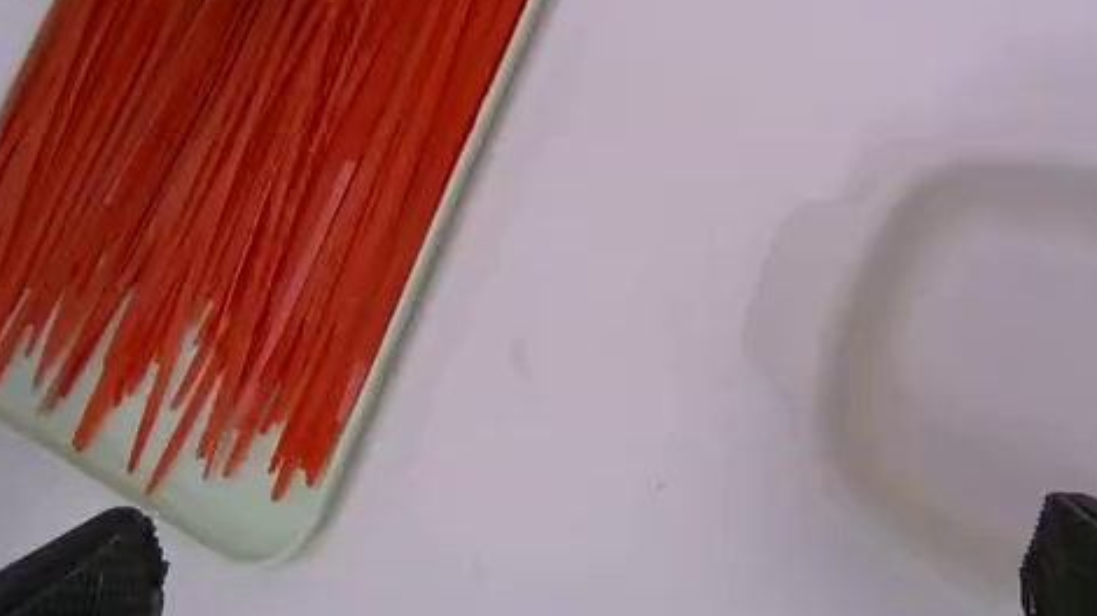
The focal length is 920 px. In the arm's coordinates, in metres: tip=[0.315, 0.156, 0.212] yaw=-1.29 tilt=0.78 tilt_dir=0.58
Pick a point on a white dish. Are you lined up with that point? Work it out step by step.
White dish: pixel (1079, 351)
Where the gripper would land if it went straight down: (800, 503)
Offset right in the picture ≈ 0.096 m
Offset up in the picture ≈ 0.048 m
Picture right, in the arm's axes = (cos(yaw), sin(yaw)) = (cos(-1.29), sin(-1.29)) = (0.277, -0.961)
Picture up, in the arm's axes = (-sin(yaw), cos(yaw)) = (0.961, 0.277)
Move = offset right × picture right + offset up × picture up = 0.096 × (0.277, -0.961) + 0.048 × (0.961, 0.277) = (0.073, -0.079) m
Target = tip + move = (0.315, 0.156) + (0.073, -0.079) = (0.388, 0.077) m
Length of the move = √(0.073² + (-0.079)²) = 0.108 m
Lined up (within 0.02 m)? 0.108 ≥ 0.02, so no
